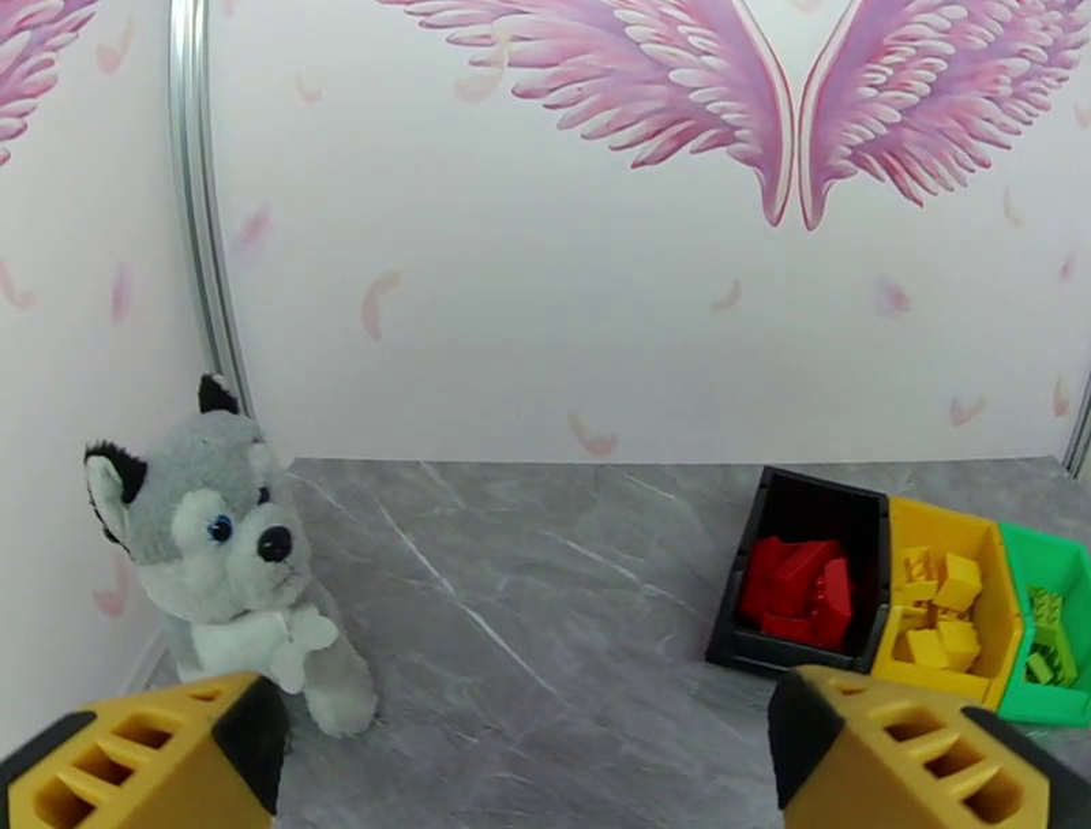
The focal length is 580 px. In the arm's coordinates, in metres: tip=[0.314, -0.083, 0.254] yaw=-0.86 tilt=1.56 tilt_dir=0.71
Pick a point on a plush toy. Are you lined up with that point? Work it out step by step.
Plush toy: pixel (202, 513)
Spot straight below the gripper: below the image
Offset right in the image ≈ -0.158 m
Offset up in the image ≈ 0.138 m
Image right, in the arm's axes = (cos(yaw), sin(yaw)) = (cos(-0.86), sin(-0.86)) = (0.652, -0.758)
Image up, in the arm's axes = (-sin(yaw), cos(yaw)) = (0.758, 0.652)
Move = offset right × image right + offset up × image up = -0.158 × (0.652, -0.758) + 0.138 × (0.758, 0.652) = (0.002, 0.210) m
Target = tip + move = (0.314, -0.083) + (0.002, 0.210) = (0.316, 0.127) m
Distance to move = √(0.002² + 0.210²) = 0.210 m
Lined up (within 0.02 m)? 0.210 ≥ 0.02, so no
